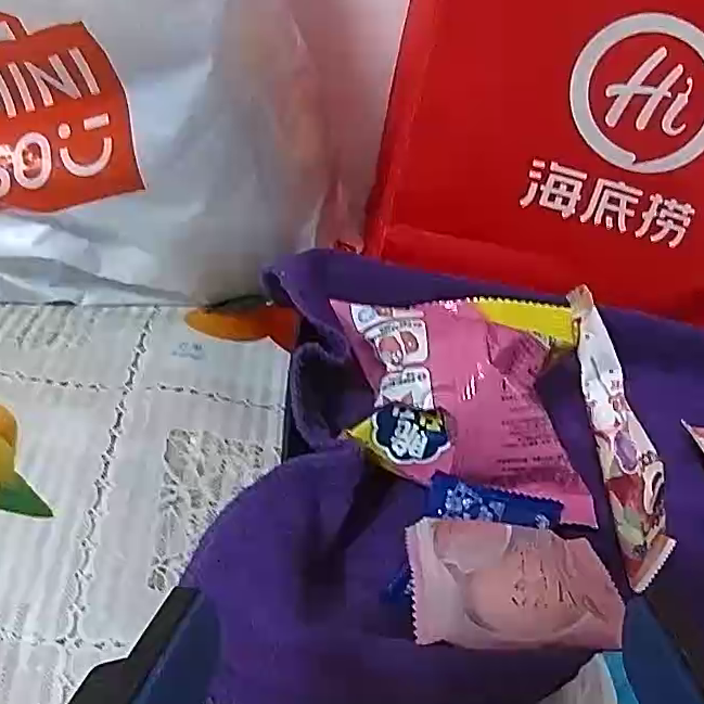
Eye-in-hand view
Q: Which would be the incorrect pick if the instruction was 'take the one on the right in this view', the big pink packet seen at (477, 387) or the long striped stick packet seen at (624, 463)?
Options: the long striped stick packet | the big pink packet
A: the big pink packet
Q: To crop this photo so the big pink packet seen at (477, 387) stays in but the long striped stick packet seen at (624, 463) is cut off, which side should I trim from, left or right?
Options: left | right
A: right
